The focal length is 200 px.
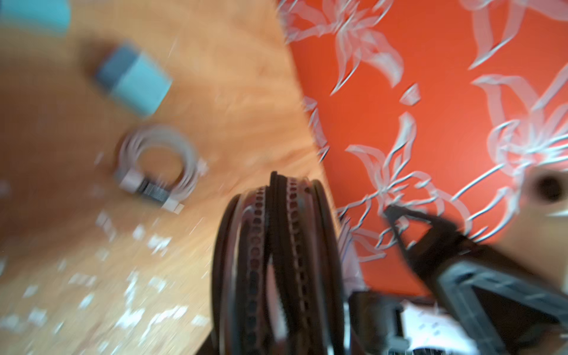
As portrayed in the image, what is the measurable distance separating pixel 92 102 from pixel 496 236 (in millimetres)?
789

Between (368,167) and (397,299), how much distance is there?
0.339 m

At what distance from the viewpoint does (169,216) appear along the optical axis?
0.204 meters

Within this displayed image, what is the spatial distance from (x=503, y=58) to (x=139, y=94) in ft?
2.167

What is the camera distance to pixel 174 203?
0.209 metres

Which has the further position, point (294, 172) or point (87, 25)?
point (294, 172)

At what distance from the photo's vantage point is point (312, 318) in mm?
61

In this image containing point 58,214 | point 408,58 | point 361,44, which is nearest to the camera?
point 58,214

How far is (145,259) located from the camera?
17.8 centimetres

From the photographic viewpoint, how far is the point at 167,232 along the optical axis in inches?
7.83

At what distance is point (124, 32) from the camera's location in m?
0.203

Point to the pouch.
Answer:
(277, 255)

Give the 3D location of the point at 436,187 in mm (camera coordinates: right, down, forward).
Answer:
(399, 38, 531)

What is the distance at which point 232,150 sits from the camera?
0.975ft

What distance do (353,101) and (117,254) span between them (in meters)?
0.590

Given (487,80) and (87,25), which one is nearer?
(87,25)

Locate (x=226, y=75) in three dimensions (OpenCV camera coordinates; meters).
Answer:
(-0.098, -0.143, 0.317)

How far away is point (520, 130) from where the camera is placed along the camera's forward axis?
0.434m
